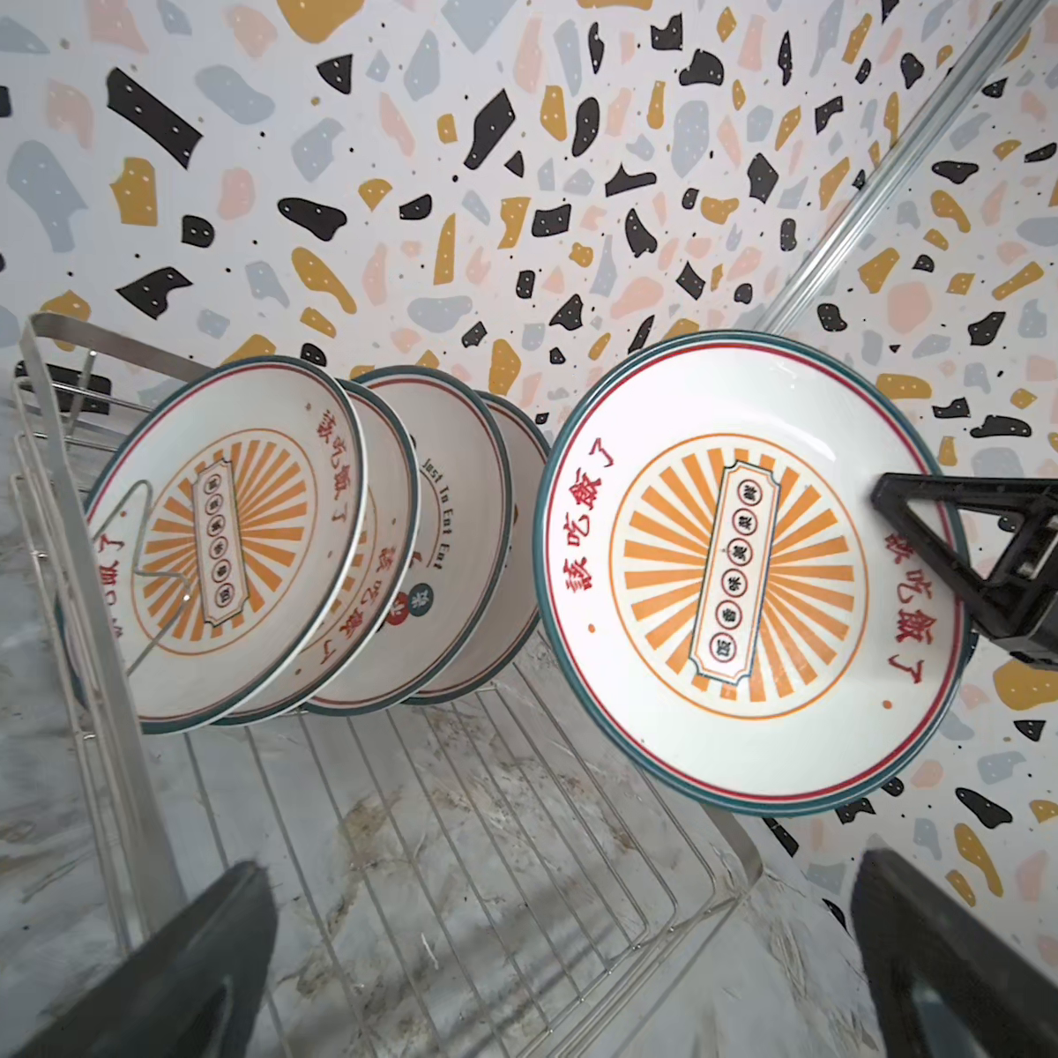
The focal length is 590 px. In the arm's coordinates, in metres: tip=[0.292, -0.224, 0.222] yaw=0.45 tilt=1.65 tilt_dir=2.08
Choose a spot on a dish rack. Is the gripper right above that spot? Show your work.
Dish rack: at (504, 894)
Going straight down, the gripper lands: below the image
Gap right in the image ≈ 0.111 m
Gap up in the image ≈ 0.205 m
Image right, in the arm's axes = (cos(yaw), sin(yaw)) = (cos(0.45), sin(0.45)) = (0.900, 0.435)
Image up, in the arm's axes = (-sin(yaw), cos(yaw)) = (-0.435, 0.900)
Move = gap right · image right + gap up · image up = 0.111 · (0.900, 0.435) + 0.205 · (-0.435, 0.900) = (0.011, 0.233) m
Goal = tip + move = (0.292, -0.224) + (0.011, 0.233) = (0.303, 0.009) m
Length of the move = √(0.011² + 0.233²) = 0.233 m
Lined up (within 0.02 m)? 0.233 ≥ 0.02, so no
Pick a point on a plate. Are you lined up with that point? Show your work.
Plate: at (757, 633)
Going straight down, the gripper lands: below the image
Gap right in the image ≈ 0.101 m
Gap up in the image ≈ 0.168 m
Image right, in the arm's axes = (cos(yaw), sin(yaw)) = (cos(0.45), sin(0.45)) = (0.900, 0.435)
Image up, in the arm's axes = (-sin(yaw), cos(yaw)) = (-0.435, 0.900)
Move = gap right · image right + gap up · image up = 0.101 · (0.900, 0.435) + 0.168 · (-0.435, 0.900) = (0.018, 0.195) m
Goal = tip + move = (0.292, -0.224) + (0.018, 0.195) = (0.310, -0.029) m
Length of the move = √(0.018² + 0.195²) = 0.196 m
Lined up (within 0.02 m)? 0.196 ≥ 0.02, so no
